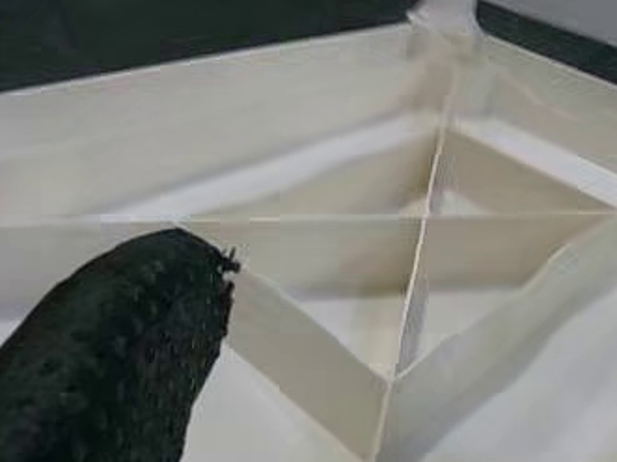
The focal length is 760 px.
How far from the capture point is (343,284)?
0.24m

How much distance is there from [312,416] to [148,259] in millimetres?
119

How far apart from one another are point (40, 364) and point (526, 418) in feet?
0.54

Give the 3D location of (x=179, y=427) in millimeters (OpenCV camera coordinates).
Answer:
(-14, 21, 87)

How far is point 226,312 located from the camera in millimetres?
103

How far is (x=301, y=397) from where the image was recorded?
19.9 centimetres

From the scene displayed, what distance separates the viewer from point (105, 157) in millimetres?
271

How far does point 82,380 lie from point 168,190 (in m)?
0.22

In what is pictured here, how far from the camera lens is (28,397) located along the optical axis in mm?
66

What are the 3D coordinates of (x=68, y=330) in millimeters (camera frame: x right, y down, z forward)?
(-22, 9, 74)

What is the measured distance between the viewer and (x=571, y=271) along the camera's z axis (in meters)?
0.24

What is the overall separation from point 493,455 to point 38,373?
6.02 inches

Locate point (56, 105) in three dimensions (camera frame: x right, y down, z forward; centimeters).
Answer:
(-8.2, -4.2, 26.2)

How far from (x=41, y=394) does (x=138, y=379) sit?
0.47 inches

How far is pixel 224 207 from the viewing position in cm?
29.1

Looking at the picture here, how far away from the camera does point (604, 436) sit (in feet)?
0.69

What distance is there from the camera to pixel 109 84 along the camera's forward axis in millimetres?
281
